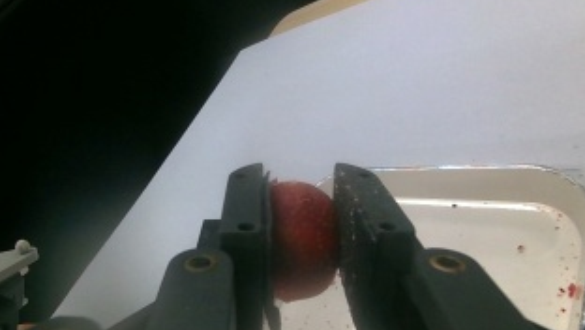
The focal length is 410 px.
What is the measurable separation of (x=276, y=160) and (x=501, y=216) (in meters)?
0.192

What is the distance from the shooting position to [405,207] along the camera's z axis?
8.78 inches

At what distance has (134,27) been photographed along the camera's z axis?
1055mm

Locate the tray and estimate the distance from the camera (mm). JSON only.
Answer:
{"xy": [578, 203], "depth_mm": 159}

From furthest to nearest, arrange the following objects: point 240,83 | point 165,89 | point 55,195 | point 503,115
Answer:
point 165,89, point 55,195, point 240,83, point 503,115

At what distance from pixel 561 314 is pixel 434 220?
0.068 metres

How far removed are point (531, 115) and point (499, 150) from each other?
0.080ft

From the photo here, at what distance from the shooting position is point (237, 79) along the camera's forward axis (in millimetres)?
535

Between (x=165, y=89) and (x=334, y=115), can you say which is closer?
(x=334, y=115)

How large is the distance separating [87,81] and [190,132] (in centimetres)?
62.4

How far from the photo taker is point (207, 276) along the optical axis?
0.065 meters

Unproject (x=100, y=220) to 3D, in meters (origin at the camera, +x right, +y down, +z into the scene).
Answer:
(-0.488, 0.140, 0.994)

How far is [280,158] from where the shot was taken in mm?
343

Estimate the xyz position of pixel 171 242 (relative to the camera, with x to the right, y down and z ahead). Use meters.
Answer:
(-0.113, 0.073, 0.371)

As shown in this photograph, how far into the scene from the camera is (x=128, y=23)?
1.049 metres

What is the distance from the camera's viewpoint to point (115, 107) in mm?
1024

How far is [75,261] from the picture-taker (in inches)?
37.87

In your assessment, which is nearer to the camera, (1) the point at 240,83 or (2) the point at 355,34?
(2) the point at 355,34
